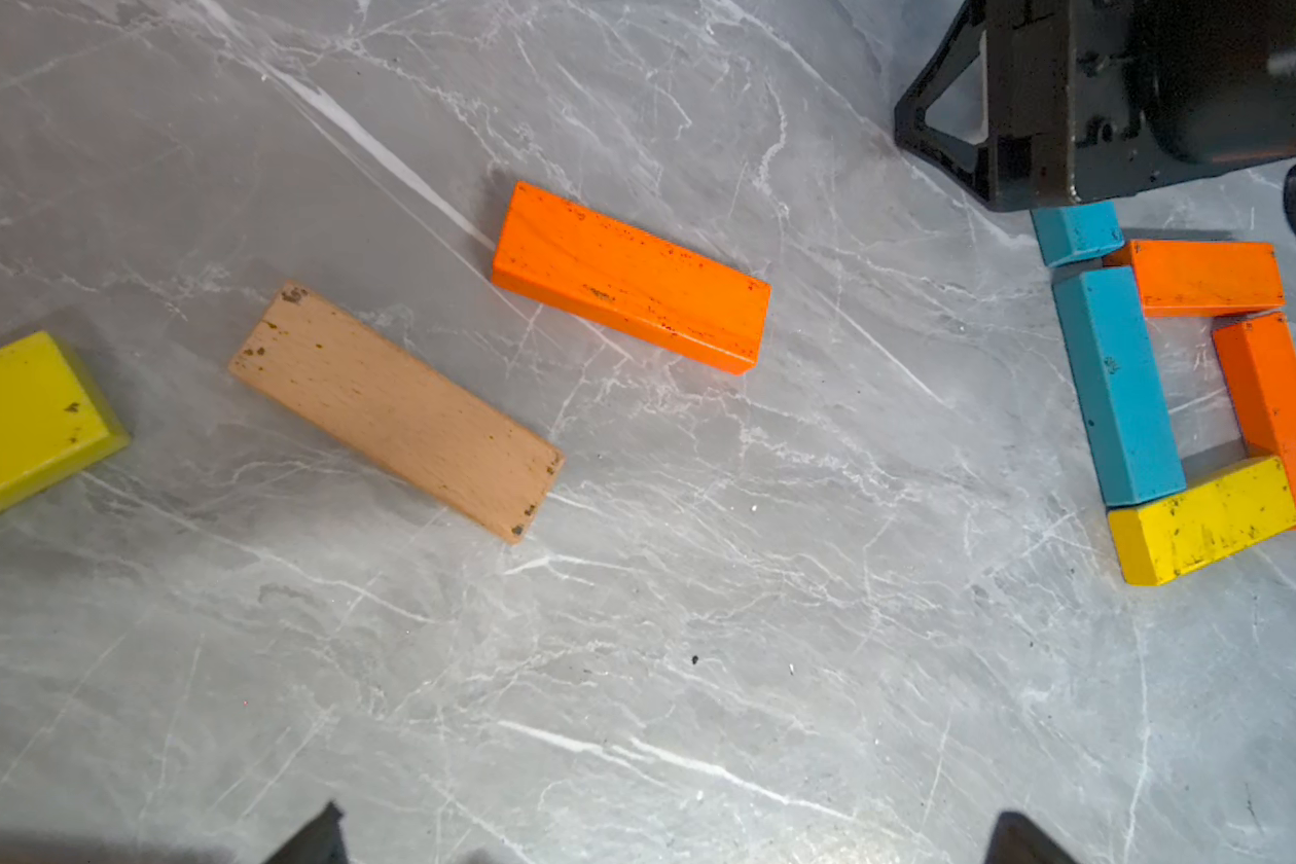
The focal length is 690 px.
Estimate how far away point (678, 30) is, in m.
0.251
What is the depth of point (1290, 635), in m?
0.306
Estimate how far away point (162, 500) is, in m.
0.186
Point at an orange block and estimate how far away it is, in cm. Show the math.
Location: (631, 276)
Edge pixels: (502, 231), (763, 329)
Size in the image = √((763 − 502)² + (329 − 231)²) = 279 px
Actual size ≈ 8.7 cm
Distance = focal length × actual size ÷ size in the image = 690 × 8.7 ÷ 279 = 21.5 cm
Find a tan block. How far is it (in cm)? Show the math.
Location: (397, 412)
Edge pixels: (257, 324), (543, 500)
Size in the image = √((543 − 257)² + (500 − 324)²) = 336 px
Actual size ≈ 8.8 cm
Distance = focal length × actual size ÷ size in the image = 690 × 8.8 ÷ 336 = 18.1 cm
